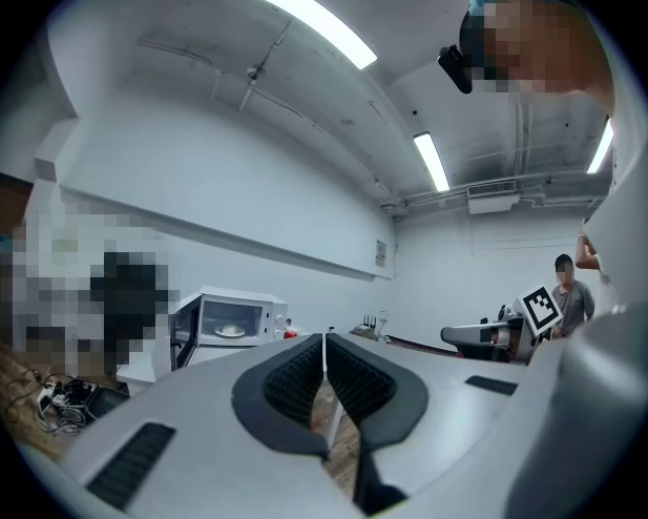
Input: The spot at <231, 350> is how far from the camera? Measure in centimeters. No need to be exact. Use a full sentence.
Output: The distance from the camera to the spot at <231, 350> is 63 centimeters.
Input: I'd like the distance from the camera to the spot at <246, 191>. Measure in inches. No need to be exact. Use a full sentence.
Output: The camera sees the spot at <246, 191> at a depth of 62 inches.
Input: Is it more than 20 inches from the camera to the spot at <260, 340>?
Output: yes
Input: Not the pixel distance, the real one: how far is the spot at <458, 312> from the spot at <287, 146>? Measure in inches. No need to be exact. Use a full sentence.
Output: The distance of the spot at <458, 312> from the spot at <287, 146> is about 157 inches.
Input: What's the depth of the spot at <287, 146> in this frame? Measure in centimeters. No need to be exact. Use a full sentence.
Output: From where the picture was taken, the spot at <287, 146> is about 189 centimeters away.
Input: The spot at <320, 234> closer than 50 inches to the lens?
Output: no
